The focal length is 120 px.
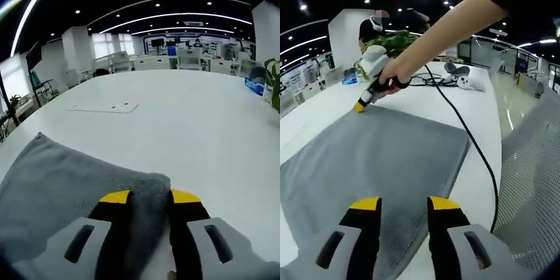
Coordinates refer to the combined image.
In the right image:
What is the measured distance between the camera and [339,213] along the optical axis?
0.421ft

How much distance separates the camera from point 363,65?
245 millimetres

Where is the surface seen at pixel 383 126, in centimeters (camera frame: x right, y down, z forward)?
(-8.6, -3.1, 28.4)

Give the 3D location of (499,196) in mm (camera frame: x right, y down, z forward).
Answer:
(126, 86, 149)

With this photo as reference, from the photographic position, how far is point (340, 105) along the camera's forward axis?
41.5 cm

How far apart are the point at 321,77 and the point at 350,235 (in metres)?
3.054

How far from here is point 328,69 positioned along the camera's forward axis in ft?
6.597

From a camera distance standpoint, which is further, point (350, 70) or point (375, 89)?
point (350, 70)

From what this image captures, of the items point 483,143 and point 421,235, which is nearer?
point 421,235

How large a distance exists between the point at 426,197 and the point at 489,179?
4.19 inches

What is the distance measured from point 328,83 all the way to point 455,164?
9.375 feet

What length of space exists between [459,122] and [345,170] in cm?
27.2

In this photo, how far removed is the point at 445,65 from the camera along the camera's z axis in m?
0.665

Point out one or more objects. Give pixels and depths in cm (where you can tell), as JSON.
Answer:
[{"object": "white counter", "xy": [314, 111], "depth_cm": 42.1}, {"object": "grey towel", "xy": [373, 162], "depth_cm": 20.3}, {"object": "black cable", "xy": [483, 159]}, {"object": "potted plant", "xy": [393, 41], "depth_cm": 45.7}]

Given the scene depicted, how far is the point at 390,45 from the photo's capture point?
1.535 feet

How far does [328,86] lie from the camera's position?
1.898m

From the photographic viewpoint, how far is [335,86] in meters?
0.761

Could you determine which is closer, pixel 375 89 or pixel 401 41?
pixel 375 89
